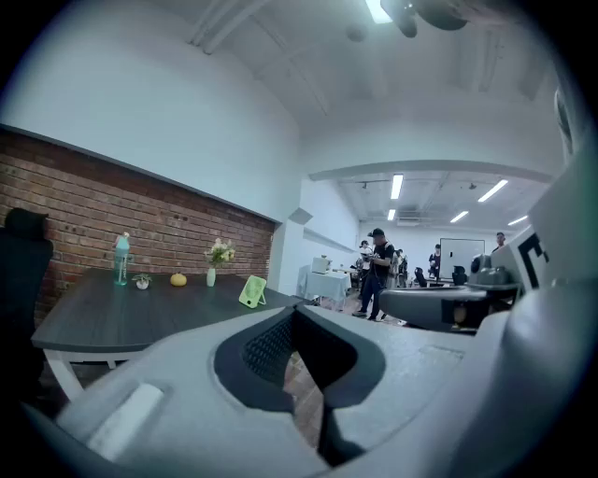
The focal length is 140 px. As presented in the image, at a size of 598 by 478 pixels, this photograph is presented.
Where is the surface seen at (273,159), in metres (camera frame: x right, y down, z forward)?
(-0.273, -0.933, 1.561)

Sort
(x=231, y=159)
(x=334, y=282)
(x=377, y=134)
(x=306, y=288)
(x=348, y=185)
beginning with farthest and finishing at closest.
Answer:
(x=348, y=185), (x=306, y=288), (x=334, y=282), (x=377, y=134), (x=231, y=159)

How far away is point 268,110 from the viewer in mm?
1410

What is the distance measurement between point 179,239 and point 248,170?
2.898 feet

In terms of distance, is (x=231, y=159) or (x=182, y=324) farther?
(x=231, y=159)

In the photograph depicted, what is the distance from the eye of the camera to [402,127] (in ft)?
3.925

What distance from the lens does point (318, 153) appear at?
1.783 meters

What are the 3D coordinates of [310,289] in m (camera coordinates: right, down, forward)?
(0.245, 0.898, 2.278)

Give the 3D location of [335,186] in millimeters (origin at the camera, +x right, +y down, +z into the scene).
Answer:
(1019, -1293, 3426)

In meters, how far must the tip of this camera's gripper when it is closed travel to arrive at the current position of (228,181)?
1.290

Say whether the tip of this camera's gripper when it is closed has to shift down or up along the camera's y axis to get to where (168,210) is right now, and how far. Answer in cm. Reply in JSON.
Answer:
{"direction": "up", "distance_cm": 24.9}

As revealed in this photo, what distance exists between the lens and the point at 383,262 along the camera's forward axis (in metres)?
1.966

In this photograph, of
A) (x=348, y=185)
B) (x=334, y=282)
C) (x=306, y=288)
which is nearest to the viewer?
(x=334, y=282)

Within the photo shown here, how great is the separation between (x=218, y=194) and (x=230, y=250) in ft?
1.651

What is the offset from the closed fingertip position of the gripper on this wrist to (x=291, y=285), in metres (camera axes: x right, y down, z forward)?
(-0.077, 0.616, 1.765)

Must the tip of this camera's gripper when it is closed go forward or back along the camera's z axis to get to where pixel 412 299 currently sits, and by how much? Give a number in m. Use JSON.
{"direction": "back", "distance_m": 0.022}

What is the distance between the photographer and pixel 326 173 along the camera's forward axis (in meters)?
1.755

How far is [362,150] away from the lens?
1.453 m

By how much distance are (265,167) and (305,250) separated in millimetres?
1595

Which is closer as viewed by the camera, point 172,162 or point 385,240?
point 172,162

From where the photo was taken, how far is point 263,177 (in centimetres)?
146.6

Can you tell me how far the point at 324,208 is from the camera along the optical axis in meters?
2.834

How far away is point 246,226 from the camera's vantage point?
147.7 cm

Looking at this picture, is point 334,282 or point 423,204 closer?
point 334,282

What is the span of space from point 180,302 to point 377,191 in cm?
469.2

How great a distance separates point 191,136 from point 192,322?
1.211 m

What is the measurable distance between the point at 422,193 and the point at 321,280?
407.6cm
